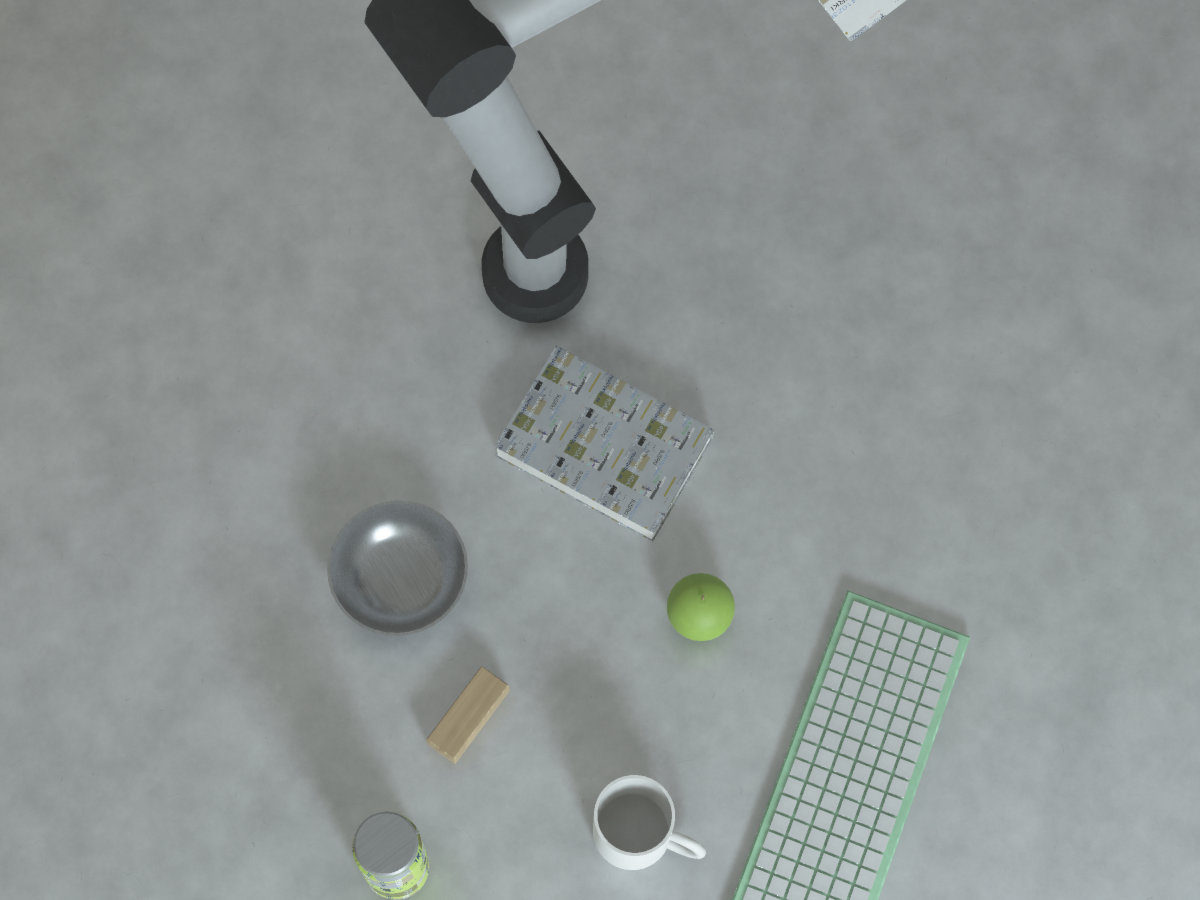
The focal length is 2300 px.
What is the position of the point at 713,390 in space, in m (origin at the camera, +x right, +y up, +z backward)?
(0.117, 0.062, -2.382)

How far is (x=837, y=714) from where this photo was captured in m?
2.259

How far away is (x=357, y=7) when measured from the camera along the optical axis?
251.8 centimetres

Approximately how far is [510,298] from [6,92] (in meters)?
0.602

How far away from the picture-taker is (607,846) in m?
2.147

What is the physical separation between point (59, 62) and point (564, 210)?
66.0cm

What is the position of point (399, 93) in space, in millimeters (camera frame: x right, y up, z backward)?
(-216, 385, -2485)

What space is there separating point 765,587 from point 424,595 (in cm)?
34.2

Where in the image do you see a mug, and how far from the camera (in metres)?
(638, 824), 2.234 metres

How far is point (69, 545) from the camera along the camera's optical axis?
7.608 ft

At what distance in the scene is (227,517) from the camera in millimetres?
2331

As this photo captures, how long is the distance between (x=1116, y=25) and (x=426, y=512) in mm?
937

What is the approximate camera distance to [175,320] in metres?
2.398

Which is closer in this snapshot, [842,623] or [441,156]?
[842,623]

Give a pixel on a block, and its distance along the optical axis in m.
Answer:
(468, 715), 2.241 m

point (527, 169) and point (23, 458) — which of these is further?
point (23, 458)

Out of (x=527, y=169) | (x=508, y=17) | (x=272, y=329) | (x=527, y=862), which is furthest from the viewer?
(x=272, y=329)

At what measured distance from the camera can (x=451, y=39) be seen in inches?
70.68

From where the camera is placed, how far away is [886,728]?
2255mm
